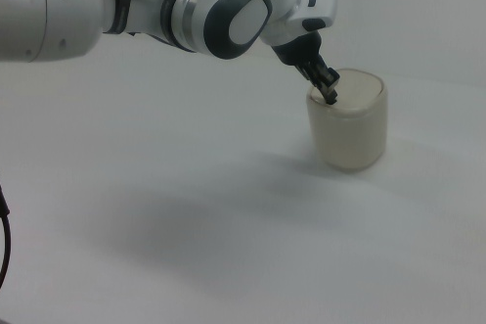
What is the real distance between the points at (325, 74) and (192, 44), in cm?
23.0
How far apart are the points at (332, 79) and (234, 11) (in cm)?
23.1
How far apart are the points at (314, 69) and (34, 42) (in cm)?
44.5
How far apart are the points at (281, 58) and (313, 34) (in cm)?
6.2
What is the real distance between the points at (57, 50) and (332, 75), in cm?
44.0
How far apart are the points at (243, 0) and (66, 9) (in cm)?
23.9
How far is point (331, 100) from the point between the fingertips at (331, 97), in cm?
1.7
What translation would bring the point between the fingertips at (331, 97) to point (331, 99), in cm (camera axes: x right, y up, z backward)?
-0.2, -0.3, 1.8
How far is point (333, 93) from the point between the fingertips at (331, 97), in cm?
2.2
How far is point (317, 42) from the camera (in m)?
0.90
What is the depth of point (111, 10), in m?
0.76
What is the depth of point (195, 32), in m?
0.77
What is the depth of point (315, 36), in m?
0.90
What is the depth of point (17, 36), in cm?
57.5
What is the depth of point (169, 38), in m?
0.83
